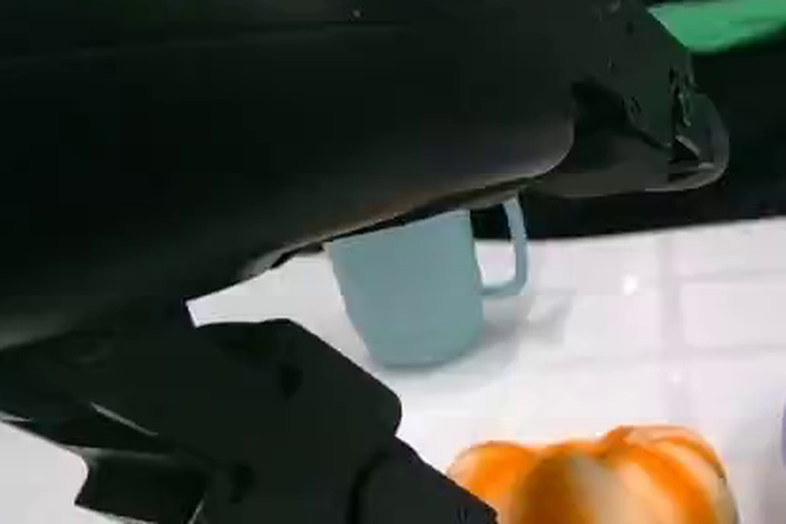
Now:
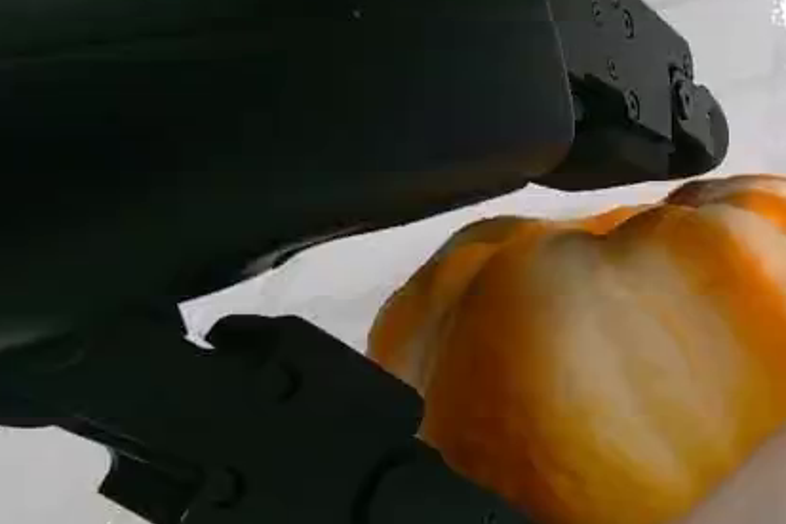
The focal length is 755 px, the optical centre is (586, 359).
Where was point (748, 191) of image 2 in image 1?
[674, 435]
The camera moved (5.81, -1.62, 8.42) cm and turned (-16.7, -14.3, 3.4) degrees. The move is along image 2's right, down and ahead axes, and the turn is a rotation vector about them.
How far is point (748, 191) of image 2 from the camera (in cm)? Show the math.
Match in image 1: (674, 435)
Lens distortion: small
With the camera's turn undone = (674, 435) rotated by (16.7, 14.3, -3.4) degrees = (877, 198)
Parallax in x = 877 - 748 = 129 px
Pixels from centre = 877 - 586 = 291 px
Depth = (focal length * move right - pixels from centre * move ahead) / parallax = (755 * 5.81 - 291 * 8.42) / 129 = (4386.55 - 2450.22) / 129 = 1936.33 / 129 = 15.0 cm
